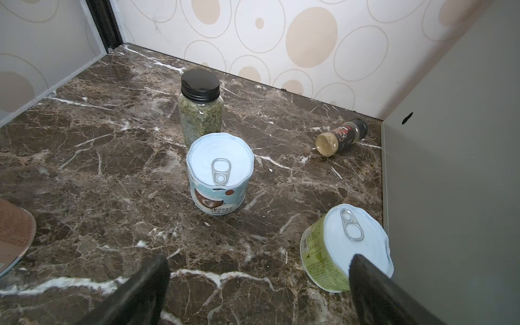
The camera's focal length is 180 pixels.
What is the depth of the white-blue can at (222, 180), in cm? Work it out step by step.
Real size ≈ 9.2 cm
Opposite edges: (217, 133), (227, 212)
Size in pixels = √((227 - 217)² + (212 - 133)²) = 80 px
Distance = focal length · real size / size in pixels = 180 · 9.2 / 80 = 20.7 cm
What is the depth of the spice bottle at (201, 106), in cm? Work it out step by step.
Real size ≈ 5.3 cm
Opposite edges: (179, 110), (223, 103)
Size in pixels = √((223 - 179)² + (110 - 103)²) = 45 px
Distance = focal length · real size / size in pixels = 180 · 5.3 / 45 = 21.2 cm
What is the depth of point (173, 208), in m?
0.224
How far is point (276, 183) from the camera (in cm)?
27.6
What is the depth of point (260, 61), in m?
0.427
